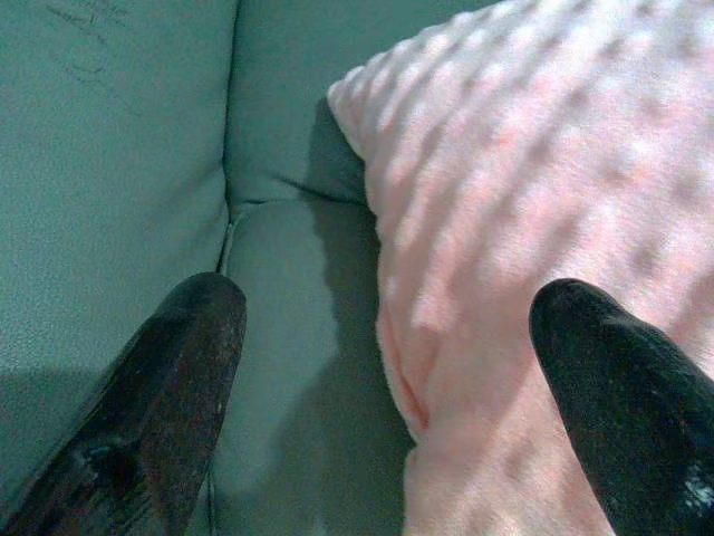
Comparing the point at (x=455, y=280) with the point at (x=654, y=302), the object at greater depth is the point at (x=455, y=280).
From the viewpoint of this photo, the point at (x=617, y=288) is 11.7cm away.
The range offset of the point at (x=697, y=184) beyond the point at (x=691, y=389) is 5.4cm.
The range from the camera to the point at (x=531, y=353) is 11.9cm.
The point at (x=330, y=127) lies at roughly 24.9cm from the camera.
